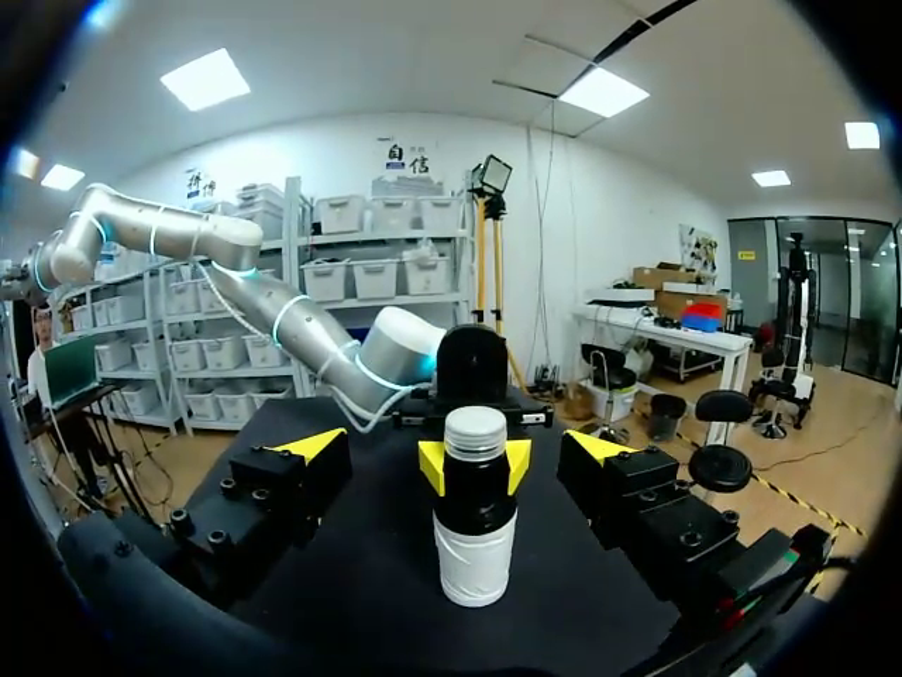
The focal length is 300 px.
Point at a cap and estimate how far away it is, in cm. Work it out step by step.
Position in the image: (475, 428)
Endpoints: (444, 434), (506, 434)
Apparent size = 506 - 444 = 62 px
Real size ≈ 3.9 cm
Depth = focal length · real size / apparent size = 300 · 3.9 / 62 = 18.9 cm
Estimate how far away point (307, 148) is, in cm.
181.1
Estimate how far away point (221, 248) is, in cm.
39.1
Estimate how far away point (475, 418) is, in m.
0.188
